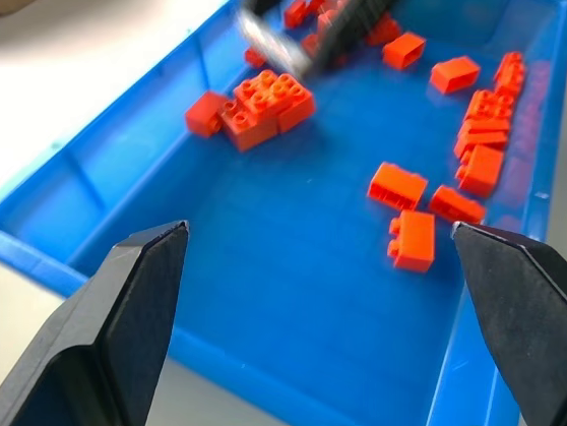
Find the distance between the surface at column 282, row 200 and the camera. It's roughly 0.238 m from the lens.
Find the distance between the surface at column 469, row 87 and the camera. It's roughly 0.296 m from the lens.
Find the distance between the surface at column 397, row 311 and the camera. It's roughly 0.200 m from the lens.
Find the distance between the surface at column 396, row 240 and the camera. It's roughly 0.219 m from the lens.
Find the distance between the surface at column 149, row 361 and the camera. It's roughly 0.075 m from the lens.
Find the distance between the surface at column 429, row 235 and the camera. It's roughly 0.208 m from the lens.
